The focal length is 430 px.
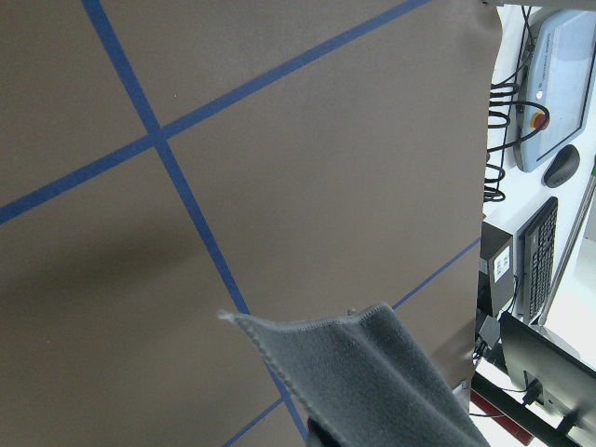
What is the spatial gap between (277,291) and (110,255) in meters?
0.186

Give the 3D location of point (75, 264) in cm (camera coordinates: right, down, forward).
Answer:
(-16.6, 2.8, 32.2)

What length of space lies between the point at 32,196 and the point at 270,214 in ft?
0.650

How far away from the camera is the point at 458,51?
476 millimetres

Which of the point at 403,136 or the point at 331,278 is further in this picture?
the point at 331,278

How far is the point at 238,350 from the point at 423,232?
0.294 m

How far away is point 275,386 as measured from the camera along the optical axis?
0.543 metres

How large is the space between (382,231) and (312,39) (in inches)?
10.07

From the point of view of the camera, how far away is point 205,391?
0.469 metres

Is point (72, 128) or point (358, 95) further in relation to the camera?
point (358, 95)

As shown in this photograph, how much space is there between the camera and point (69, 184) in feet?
0.971

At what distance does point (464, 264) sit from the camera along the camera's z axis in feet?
2.343

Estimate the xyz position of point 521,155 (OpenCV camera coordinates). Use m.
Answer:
(0.433, -0.138, 0.838)

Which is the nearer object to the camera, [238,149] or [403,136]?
[238,149]

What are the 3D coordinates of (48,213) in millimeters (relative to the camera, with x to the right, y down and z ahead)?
(-171, -8, 296)

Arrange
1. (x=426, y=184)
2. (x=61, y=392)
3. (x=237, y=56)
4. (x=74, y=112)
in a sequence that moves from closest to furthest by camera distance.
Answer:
1. (x=74, y=112)
2. (x=237, y=56)
3. (x=61, y=392)
4. (x=426, y=184)

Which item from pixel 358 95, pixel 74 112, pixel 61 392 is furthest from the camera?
pixel 358 95

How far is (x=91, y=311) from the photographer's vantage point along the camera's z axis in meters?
0.347

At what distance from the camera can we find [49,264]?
31.1 cm

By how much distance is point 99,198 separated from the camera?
1.025 feet

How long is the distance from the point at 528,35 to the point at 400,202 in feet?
1.400

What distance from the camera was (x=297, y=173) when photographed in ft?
1.357

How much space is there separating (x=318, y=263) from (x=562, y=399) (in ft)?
2.357
